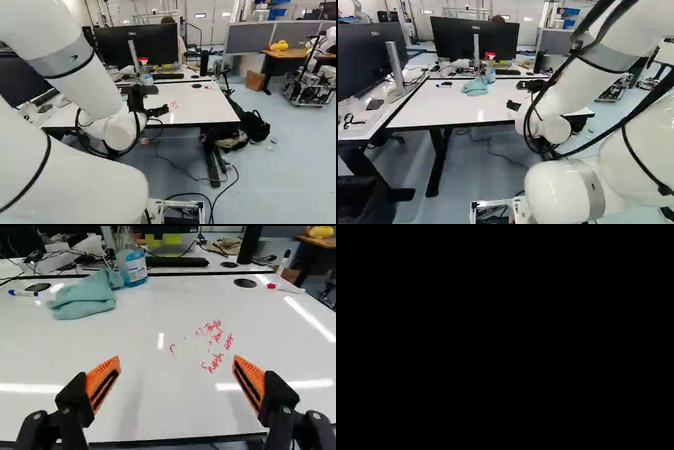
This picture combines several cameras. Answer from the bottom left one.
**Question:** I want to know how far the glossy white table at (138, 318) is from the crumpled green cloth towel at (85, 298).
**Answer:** 17.6 centimeters

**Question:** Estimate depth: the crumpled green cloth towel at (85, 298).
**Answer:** 42.2 centimeters

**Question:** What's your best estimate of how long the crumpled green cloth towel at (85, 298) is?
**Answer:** 23.8 centimeters

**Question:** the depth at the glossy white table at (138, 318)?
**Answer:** 39.9 centimeters

